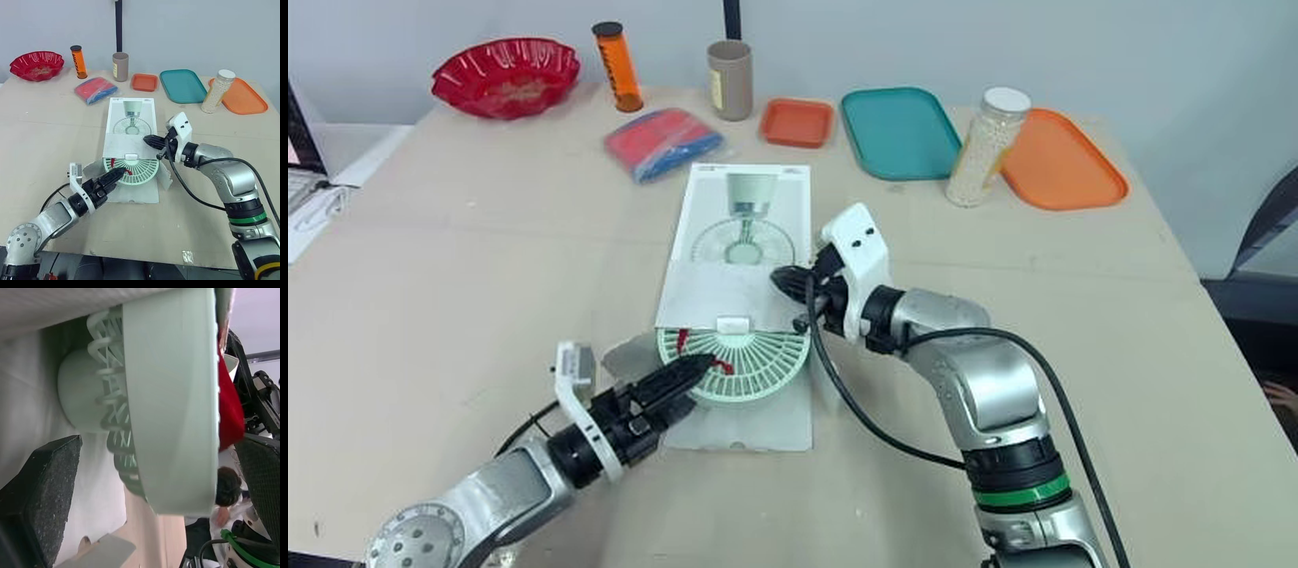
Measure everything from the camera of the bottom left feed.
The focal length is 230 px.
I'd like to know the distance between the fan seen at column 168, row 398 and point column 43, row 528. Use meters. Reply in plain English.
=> Taking depth into account, the fan seen at column 168, row 398 and point column 43, row 528 are 0.050m apart.
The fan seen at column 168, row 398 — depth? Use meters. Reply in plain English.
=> The distance between the camera and the fan seen at column 168, row 398 comes out to 0.062m.
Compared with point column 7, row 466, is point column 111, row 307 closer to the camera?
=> yep
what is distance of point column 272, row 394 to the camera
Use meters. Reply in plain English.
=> The distance between the lens and point column 272, row 394 is 0.173m.
